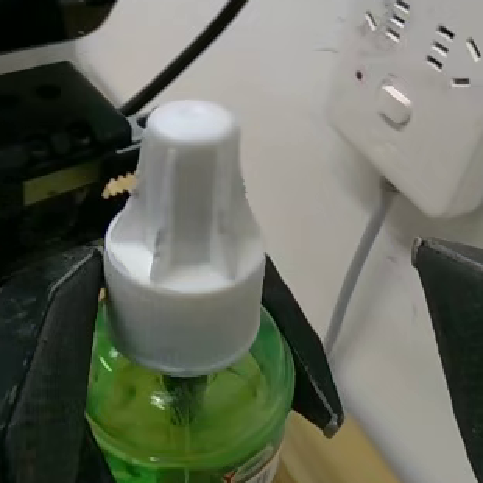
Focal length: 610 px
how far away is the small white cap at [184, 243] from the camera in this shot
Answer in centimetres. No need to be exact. 10 centimetres.
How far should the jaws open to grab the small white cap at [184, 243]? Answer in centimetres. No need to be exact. 3 centimetres.
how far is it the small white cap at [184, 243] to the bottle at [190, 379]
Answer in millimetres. 27 millimetres.
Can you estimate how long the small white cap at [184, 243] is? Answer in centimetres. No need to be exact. 5 centimetres.
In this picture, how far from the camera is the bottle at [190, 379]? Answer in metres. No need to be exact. 0.11 metres.
